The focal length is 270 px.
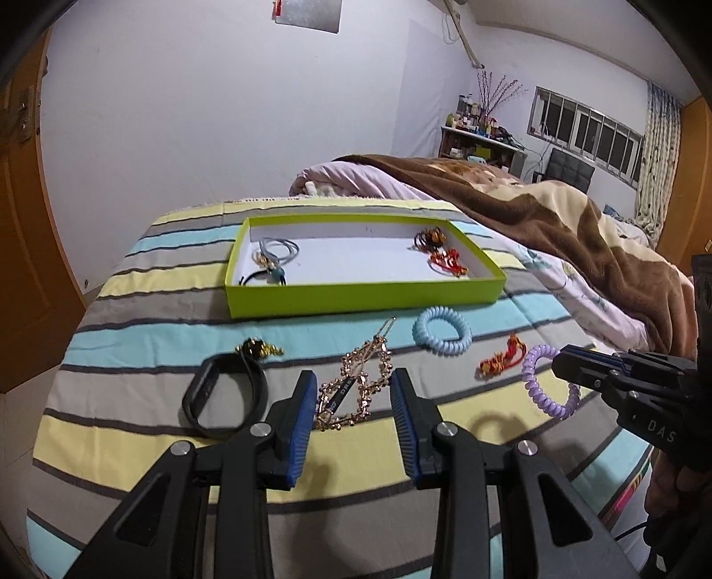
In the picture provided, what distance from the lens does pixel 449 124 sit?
1961 millimetres

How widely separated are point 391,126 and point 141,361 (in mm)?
2001

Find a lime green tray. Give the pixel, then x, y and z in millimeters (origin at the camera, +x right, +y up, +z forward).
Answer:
(356, 299), at (4, 5, 234)

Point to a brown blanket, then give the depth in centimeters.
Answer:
[556, 214], 62.3 centimeters

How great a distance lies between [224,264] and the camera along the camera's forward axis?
0.287 meters

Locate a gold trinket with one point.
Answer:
(258, 348)

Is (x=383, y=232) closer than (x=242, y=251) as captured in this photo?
No

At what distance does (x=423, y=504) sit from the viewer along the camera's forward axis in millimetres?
124

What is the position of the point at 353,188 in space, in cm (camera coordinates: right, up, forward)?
(0.4, 30.8, 67.4)

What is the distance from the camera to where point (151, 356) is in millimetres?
179

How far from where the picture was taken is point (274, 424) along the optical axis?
79mm

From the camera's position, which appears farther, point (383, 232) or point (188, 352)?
point (383, 232)

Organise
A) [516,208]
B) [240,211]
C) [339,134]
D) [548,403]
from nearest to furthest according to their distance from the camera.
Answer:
1. [548,403]
2. [240,211]
3. [516,208]
4. [339,134]

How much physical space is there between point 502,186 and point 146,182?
1.408m

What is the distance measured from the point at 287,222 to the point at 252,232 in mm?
46

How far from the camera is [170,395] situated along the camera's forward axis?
0.158m

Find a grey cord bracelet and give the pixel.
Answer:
[278,247]

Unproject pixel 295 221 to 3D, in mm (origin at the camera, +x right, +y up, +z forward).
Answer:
(-72, 107, 330)

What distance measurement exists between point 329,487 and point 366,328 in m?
0.134

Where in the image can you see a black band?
[222, 396]

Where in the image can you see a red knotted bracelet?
(447, 261)

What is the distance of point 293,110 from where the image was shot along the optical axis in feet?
3.693

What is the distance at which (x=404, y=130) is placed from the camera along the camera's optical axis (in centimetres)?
172.1
